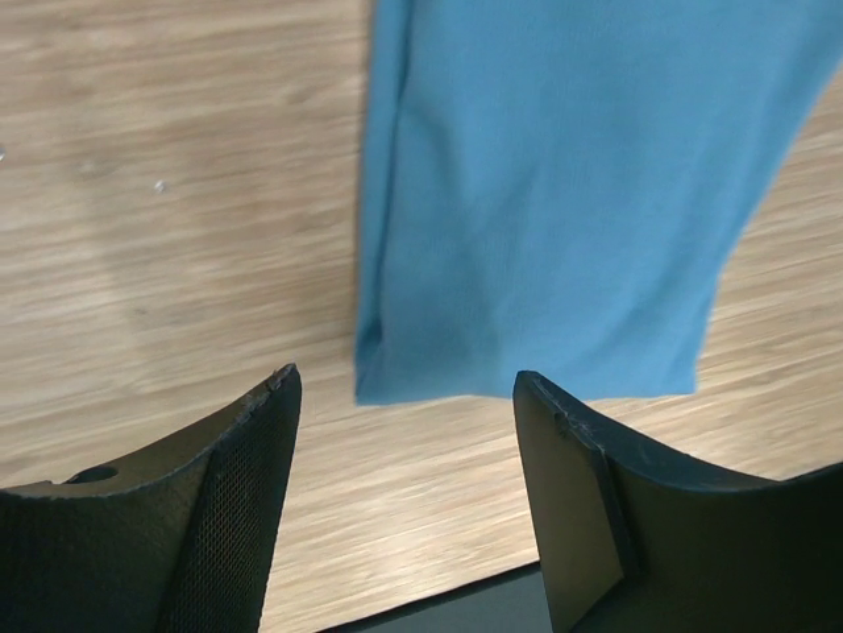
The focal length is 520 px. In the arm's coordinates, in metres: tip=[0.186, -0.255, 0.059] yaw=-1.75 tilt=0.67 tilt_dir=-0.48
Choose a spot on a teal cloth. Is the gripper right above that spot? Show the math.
Teal cloth: at (572, 158)
Going straight down, the gripper lands at: (387, 345)
Gap right in the picture ≈ 0.064 m
Gap up in the picture ≈ 0.064 m
Picture right, in the arm's axes = (cos(yaw), sin(yaw)) = (cos(-1.75), sin(-1.75)) = (-0.178, -0.984)
Picture up, in the arm's axes = (-sin(yaw), cos(yaw)) = (0.984, -0.178)
Move = gap right · picture right + gap up · picture up = 0.064 · (-0.178, -0.984) + 0.064 · (0.984, -0.178) = (0.052, -0.074) m
Target = tip + move = (0.186, -0.255) + (0.052, -0.074) = (0.238, -0.329) m
Distance to move = √(0.052² + (-0.074)²) = 0.090 m
Lined up (within 0.02 m)? 0.090 ≥ 0.02, so no
